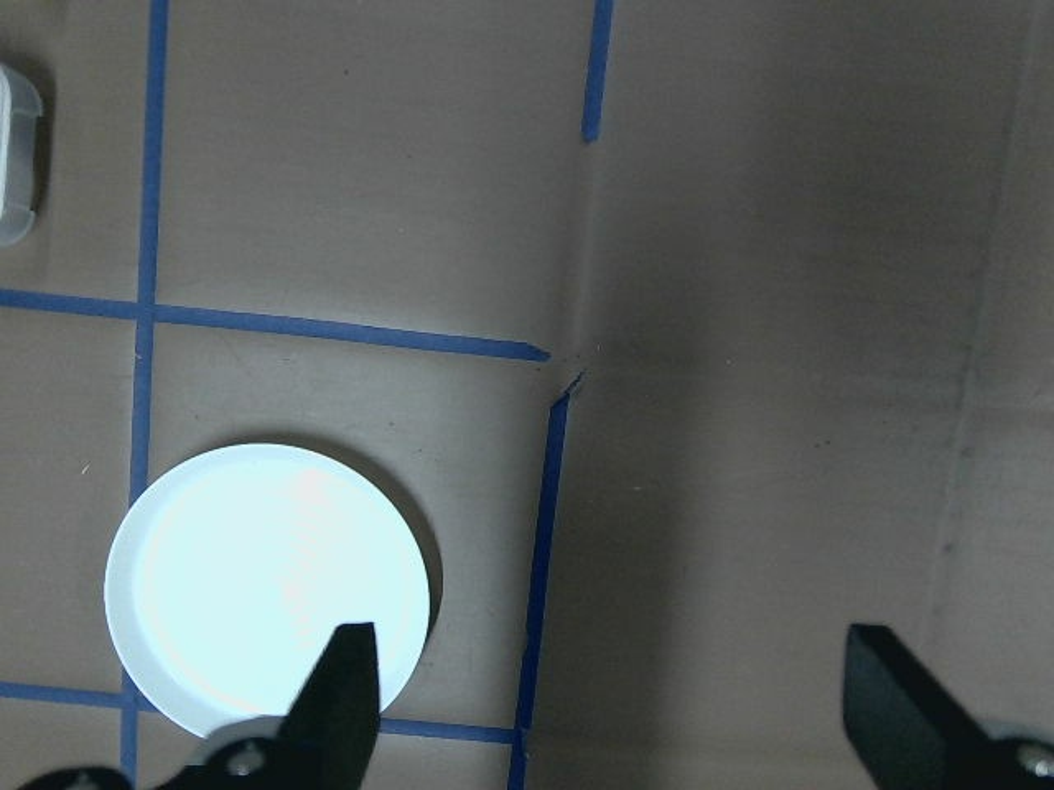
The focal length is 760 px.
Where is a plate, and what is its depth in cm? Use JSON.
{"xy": [257, 547], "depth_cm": 44.2}
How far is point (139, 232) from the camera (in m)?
0.424
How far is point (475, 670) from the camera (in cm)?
45.9
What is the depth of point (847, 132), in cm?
42.0
